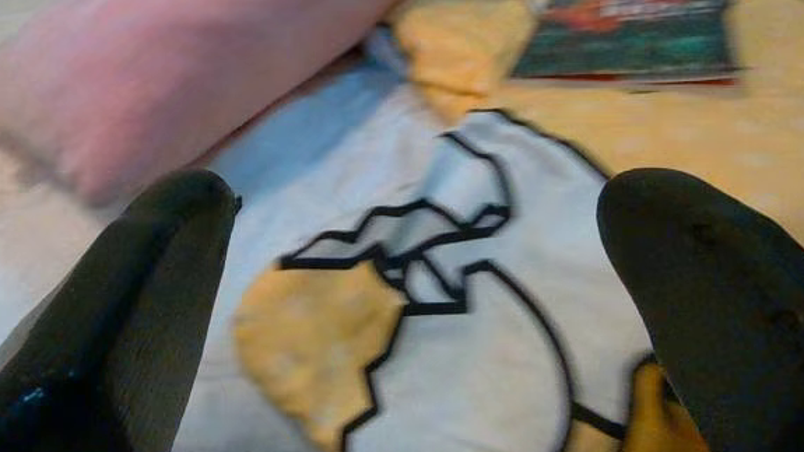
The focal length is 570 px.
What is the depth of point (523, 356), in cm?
25.5
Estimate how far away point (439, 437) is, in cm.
24.9
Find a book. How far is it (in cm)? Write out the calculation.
Pixel: (657, 30)
Opposite edges: (537, 26), (724, 26)
Span in the image = 724 - 537 = 187 px
True span: about 13.9 cm
Distance = focal length * true span / span in the image = 570 * 13.9 / 187 = 42.4 cm
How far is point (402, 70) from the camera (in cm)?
47.2
